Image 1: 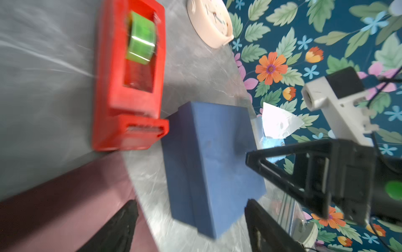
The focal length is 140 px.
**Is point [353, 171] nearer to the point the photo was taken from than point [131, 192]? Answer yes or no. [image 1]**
Yes

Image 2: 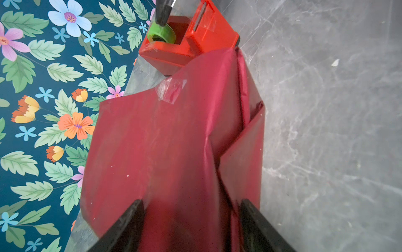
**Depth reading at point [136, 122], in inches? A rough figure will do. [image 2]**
About 6 inches

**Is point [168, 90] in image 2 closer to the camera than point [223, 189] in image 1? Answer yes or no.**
Yes

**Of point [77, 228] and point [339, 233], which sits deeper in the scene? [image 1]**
Point [339, 233]

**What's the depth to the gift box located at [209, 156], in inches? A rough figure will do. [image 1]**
About 6 inches

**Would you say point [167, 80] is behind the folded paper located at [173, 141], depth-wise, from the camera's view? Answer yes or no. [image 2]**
Yes

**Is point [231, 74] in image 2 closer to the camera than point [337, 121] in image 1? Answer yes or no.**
Yes

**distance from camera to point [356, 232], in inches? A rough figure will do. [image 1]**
About 18 inches

